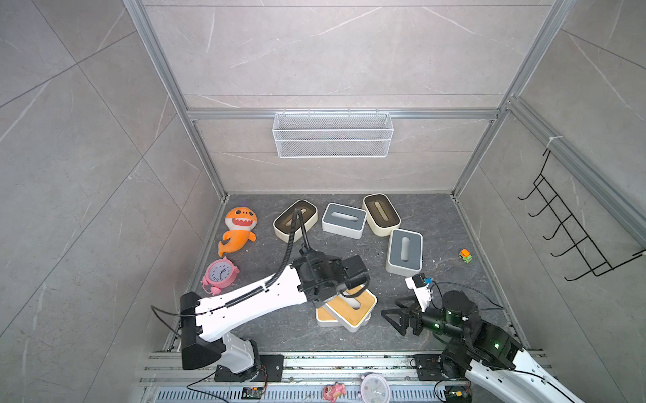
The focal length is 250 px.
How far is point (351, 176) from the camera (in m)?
1.192
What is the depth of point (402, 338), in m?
0.809
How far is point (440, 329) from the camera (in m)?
0.612
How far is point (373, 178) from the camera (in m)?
1.211
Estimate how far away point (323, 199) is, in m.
1.212
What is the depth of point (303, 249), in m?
0.612
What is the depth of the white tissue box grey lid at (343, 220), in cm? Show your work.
Edges: (322, 215), (364, 225)
Actual size ≈ 18.9 cm
Apparent size = √((364 - 322)² + (225 - 215)²) = 43 px
Distance = focal length · actual size / apparent size = 250 · 18.9 / 43 = 109.9 cm
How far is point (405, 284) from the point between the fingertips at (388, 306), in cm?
10.0
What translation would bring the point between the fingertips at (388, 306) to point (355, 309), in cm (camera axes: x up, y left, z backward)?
-2.6, 9.1, -4.5
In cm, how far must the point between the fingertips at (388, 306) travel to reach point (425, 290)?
12.4
